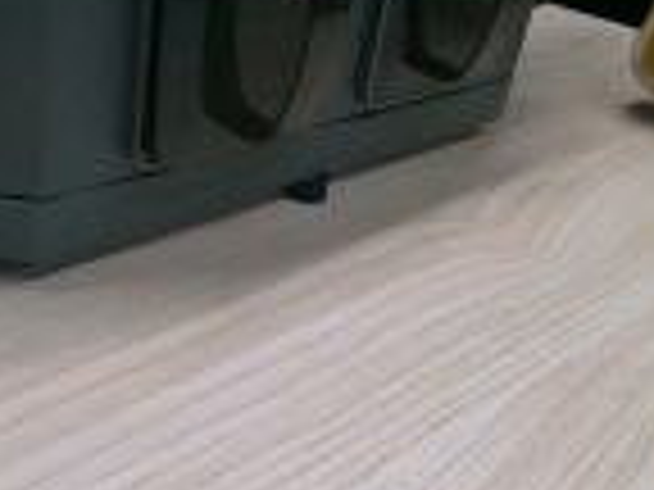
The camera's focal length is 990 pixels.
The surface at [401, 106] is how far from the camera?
17.6 inches.
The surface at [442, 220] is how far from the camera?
16.9 inches.
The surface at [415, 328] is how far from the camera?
13.7 inches.
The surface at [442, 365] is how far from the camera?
13.0 inches.
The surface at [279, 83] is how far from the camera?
13.5 inches.
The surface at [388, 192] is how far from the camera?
17.5 inches.
